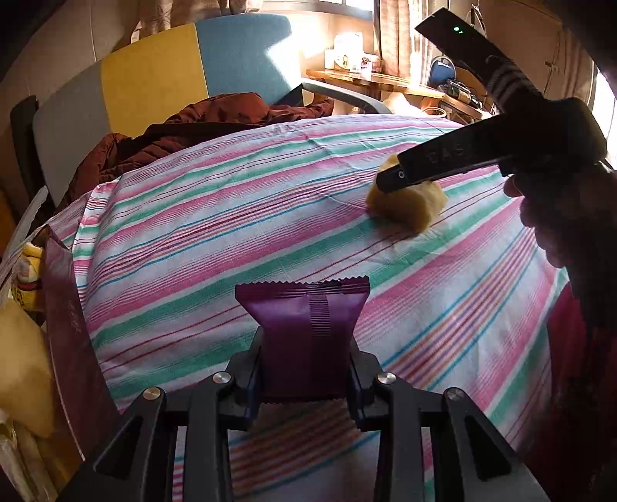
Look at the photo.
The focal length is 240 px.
**What is the depth value of the spot at x=341, y=251?**
about 17.7 centimetres

**How much distance lies between the spot at x=275, y=268 and the spot at x=222, y=350, point to point?**
about 6.7 centimetres

**Please determine whether the spot at x=426, y=440 is closer to the camera than the spot at x=222, y=350. Return a boolean.**
true

